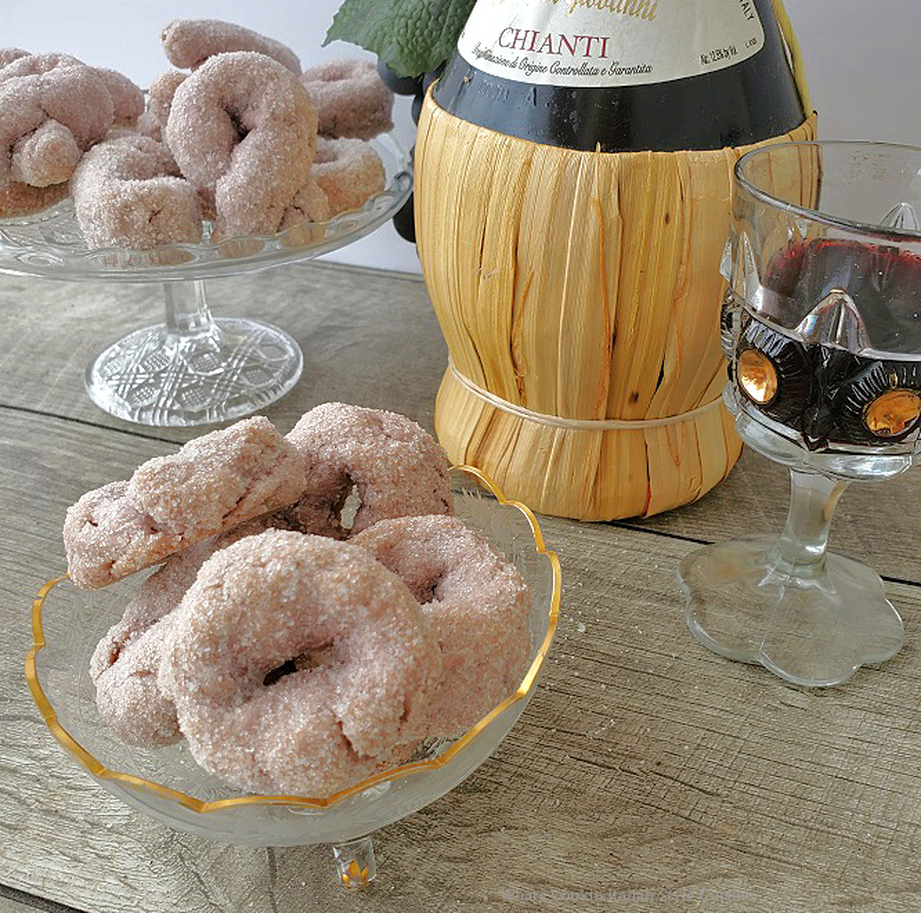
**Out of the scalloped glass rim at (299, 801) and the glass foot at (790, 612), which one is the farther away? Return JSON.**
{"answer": "glass foot"}

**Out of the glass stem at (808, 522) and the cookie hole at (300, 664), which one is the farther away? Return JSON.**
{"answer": "glass stem"}

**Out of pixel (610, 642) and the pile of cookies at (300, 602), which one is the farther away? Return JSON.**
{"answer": "pixel (610, 642)"}

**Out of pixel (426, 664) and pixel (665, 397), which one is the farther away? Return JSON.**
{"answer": "pixel (665, 397)"}

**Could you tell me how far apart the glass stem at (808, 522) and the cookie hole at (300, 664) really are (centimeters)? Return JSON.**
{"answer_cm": 20.2}

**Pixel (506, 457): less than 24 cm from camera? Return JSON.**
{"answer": false}

